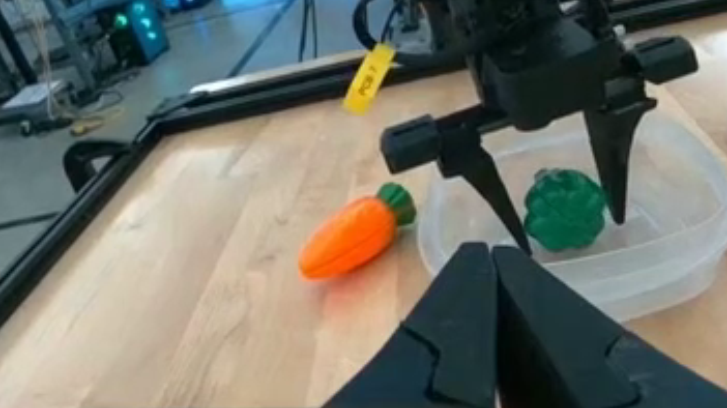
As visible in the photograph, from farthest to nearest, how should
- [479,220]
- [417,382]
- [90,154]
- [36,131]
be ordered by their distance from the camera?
[36,131]
[90,154]
[479,220]
[417,382]

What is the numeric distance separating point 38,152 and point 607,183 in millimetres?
3551

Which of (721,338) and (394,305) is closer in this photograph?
(721,338)

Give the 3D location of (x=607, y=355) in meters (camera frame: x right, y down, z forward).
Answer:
(0.025, 0.016, 0.068)

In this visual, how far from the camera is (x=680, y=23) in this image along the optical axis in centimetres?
68.3

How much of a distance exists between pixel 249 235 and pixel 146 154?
29.0 centimetres

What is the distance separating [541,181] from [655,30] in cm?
39.5

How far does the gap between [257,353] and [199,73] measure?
3360mm

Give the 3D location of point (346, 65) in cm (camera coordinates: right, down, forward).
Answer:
(-1.8, -16.7, 80.5)

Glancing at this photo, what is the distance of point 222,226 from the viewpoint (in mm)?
572

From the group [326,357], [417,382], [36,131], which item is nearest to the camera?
[417,382]

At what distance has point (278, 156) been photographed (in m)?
0.676

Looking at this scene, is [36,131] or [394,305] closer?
[394,305]

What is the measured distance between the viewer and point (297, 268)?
19.04 inches

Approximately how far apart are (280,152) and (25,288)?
0.248m

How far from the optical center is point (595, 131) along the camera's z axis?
14.66 inches

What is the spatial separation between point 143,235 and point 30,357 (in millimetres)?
147

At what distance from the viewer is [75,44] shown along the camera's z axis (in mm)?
3784

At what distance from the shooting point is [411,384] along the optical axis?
6.4 centimetres

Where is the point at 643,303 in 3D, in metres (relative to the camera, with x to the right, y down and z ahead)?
(0.143, 0.051, 0.332)

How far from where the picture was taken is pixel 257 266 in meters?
0.503

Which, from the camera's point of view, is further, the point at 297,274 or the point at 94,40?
the point at 94,40

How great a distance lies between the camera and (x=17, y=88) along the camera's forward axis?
13.120ft
